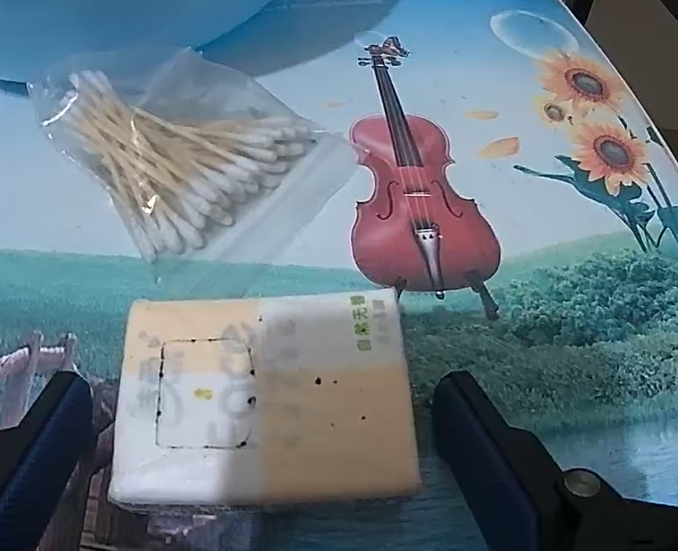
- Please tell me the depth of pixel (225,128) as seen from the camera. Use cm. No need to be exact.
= 16
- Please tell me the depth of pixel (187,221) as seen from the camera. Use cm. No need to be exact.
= 15
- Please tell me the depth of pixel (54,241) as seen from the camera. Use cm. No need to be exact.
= 15
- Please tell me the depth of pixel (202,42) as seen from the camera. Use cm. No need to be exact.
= 19
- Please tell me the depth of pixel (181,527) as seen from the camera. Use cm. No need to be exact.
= 11
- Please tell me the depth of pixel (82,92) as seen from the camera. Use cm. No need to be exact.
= 14
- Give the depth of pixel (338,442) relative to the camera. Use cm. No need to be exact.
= 10
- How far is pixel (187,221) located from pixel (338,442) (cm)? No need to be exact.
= 8
